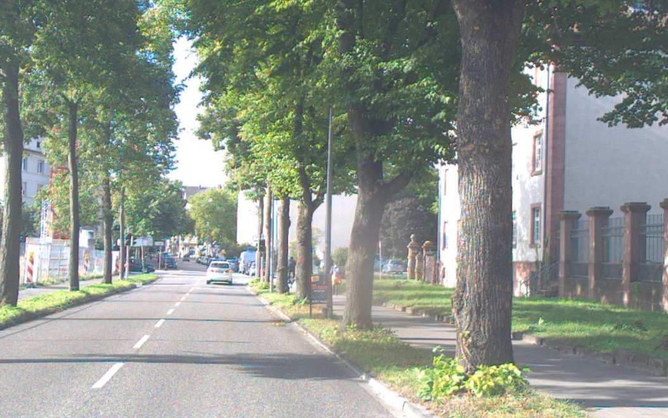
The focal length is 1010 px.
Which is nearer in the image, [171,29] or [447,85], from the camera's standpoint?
[447,85]

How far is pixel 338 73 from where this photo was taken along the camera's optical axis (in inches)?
796

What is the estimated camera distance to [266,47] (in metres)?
29.8

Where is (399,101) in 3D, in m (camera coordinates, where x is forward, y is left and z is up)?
(20.50, -1.29, 2.04)

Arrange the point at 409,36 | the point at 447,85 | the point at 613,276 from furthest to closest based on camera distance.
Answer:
the point at 613,276, the point at 409,36, the point at 447,85

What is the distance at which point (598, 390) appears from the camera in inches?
499

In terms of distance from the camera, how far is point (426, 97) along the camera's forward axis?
20.1 m

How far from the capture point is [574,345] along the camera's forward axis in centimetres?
1862

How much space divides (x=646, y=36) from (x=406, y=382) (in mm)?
10031

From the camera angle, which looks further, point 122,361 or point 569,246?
point 569,246

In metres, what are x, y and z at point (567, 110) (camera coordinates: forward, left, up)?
(47.51, -10.65, 4.24)

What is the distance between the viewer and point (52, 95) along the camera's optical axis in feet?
121

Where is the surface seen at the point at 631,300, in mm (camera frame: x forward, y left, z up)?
(38044, -10842, -3204)

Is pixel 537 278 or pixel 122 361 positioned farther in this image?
pixel 537 278

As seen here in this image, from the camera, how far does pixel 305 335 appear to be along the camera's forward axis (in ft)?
76.5

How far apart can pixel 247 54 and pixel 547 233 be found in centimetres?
2219

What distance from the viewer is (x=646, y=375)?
14839 mm

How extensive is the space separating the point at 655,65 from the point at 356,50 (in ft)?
18.5

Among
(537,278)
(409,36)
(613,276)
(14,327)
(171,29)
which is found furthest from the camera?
(537,278)

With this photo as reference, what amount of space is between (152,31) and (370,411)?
2609 cm

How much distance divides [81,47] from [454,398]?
63.0ft

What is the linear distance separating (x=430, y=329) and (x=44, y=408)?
15.7m

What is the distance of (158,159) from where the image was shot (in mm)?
51610
